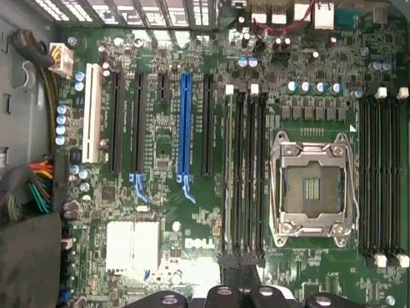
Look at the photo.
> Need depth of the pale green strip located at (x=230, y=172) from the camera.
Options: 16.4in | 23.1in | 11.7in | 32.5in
11.7in
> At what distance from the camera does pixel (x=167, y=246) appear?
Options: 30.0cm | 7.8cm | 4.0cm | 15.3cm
30.0cm
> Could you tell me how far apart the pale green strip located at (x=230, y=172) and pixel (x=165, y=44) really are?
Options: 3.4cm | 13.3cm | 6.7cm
13.3cm
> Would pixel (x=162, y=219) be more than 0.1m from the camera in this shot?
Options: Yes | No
Yes
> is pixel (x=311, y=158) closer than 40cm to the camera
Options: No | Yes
Yes
